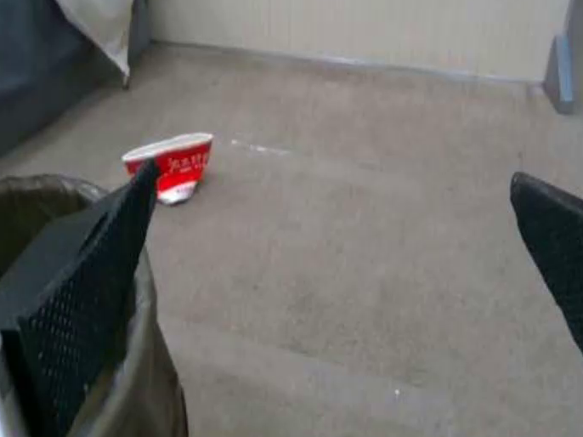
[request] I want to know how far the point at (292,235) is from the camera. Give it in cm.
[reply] 72.5 cm, roughly.
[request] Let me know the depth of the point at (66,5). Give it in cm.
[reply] It's 93.2 cm away.
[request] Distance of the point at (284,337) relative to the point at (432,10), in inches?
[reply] 33.8 in
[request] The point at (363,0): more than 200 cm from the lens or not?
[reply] no
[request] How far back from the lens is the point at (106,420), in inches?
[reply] Estimated at 9.7 in.
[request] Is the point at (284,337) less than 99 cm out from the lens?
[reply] yes
